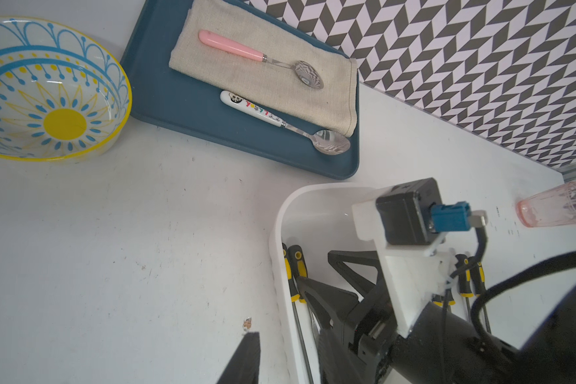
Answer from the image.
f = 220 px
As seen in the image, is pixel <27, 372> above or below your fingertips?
Below
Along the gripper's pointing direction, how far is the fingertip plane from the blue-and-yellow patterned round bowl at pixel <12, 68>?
Approximately 18.4 cm
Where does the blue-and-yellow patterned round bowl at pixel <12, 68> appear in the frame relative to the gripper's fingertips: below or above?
Above
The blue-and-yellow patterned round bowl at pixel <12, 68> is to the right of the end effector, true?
No
